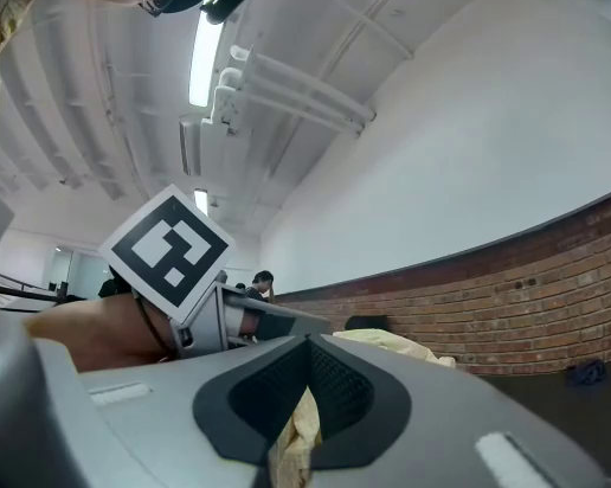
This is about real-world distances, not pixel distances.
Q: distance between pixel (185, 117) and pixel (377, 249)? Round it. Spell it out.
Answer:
Two hundred nineteen centimetres
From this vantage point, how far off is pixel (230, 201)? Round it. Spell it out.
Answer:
Three hundred forty centimetres
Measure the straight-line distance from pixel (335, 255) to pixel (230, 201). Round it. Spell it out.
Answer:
Two hundred sixty-two centimetres
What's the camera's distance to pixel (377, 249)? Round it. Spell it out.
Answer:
One hundred twenty-nine centimetres
